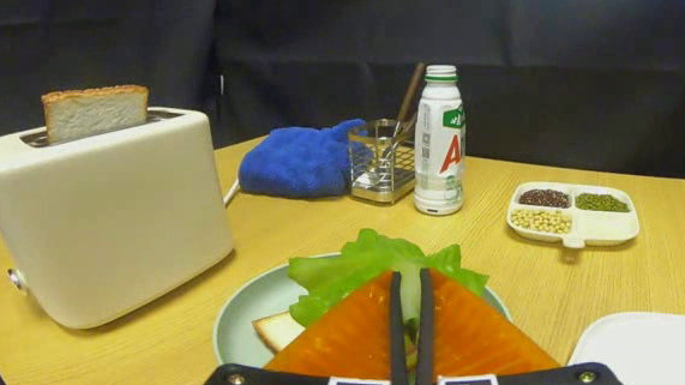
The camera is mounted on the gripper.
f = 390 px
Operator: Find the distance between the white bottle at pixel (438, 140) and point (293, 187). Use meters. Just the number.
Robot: 0.218
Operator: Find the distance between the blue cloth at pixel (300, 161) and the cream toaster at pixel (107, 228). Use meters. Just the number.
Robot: 0.339
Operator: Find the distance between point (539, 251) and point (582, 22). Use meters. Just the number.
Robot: 0.444
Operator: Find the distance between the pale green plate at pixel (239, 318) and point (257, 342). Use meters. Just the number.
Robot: 0.025
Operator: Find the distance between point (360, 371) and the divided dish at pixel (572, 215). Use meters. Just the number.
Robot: 0.415
